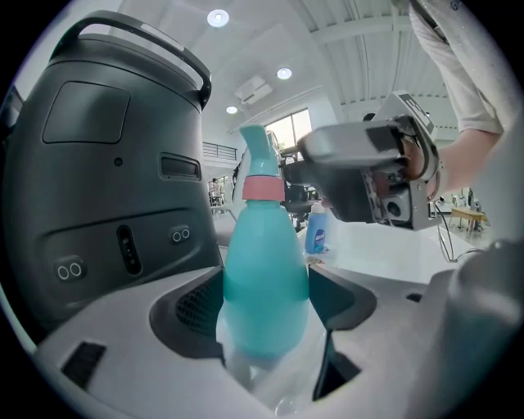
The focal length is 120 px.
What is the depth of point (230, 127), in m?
5.859
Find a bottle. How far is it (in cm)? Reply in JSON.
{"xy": [264, 271], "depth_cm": 6.6}
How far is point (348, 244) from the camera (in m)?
0.289
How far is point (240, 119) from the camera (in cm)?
548.4
